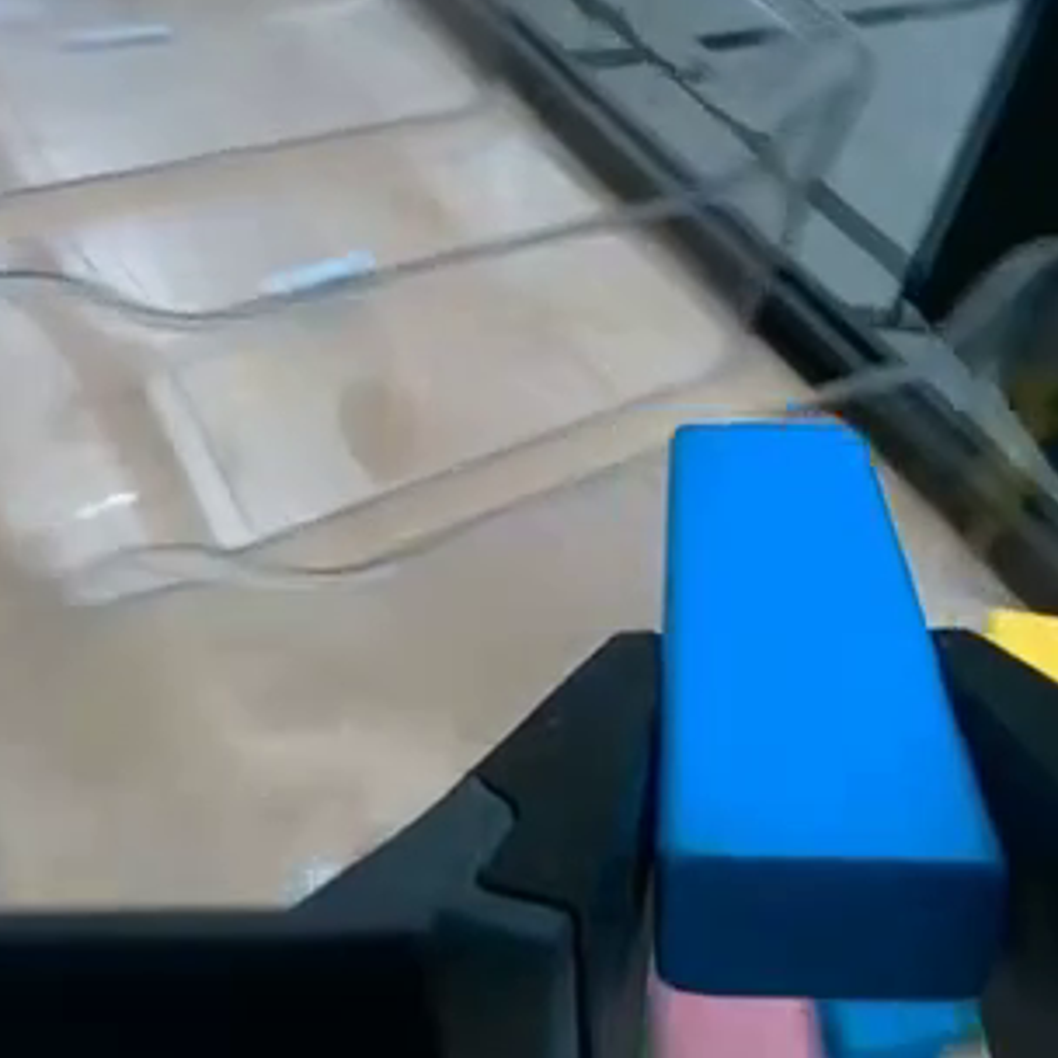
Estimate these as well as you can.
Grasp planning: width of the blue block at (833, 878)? 2.3 cm
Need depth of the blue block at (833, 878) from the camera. 7.7 cm
